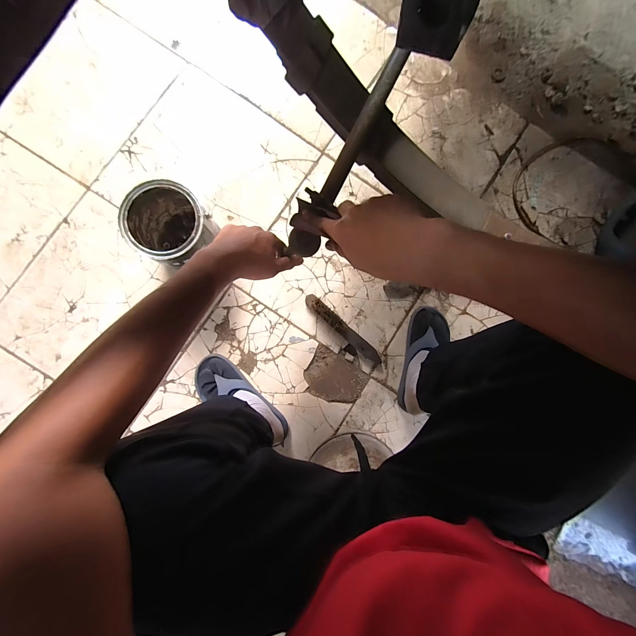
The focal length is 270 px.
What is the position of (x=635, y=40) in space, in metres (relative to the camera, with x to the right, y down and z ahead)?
(0.891, -0.778, 0.760)

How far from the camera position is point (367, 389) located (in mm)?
654

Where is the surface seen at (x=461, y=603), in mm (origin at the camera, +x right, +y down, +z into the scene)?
(108, 216, 205)

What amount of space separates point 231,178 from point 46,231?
440 millimetres

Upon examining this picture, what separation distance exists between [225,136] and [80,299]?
0.522 m

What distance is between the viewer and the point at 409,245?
0.220 m

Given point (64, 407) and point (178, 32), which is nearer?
point (64, 407)

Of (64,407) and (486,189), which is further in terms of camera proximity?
(486,189)

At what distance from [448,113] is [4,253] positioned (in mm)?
1116

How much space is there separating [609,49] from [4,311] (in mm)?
1681

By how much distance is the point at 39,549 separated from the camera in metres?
0.136

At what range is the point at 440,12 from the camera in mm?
204

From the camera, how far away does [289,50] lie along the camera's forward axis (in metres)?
0.291

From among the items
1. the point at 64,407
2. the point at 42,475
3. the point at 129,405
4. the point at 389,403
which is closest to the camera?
the point at 42,475

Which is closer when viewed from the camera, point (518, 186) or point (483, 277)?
point (483, 277)

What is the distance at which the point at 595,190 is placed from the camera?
0.709 m

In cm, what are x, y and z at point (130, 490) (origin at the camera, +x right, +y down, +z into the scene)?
(-13.0, 12.0, 18.9)

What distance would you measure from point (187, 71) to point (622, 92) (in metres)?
1.134

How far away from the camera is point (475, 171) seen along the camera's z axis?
0.701 metres

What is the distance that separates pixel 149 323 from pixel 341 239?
0.192 metres

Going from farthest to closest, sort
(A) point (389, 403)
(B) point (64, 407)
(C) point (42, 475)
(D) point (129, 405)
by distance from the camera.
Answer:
(A) point (389, 403)
(D) point (129, 405)
(B) point (64, 407)
(C) point (42, 475)

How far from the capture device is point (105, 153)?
645 mm

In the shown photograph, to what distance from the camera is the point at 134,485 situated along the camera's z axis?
19.1 cm
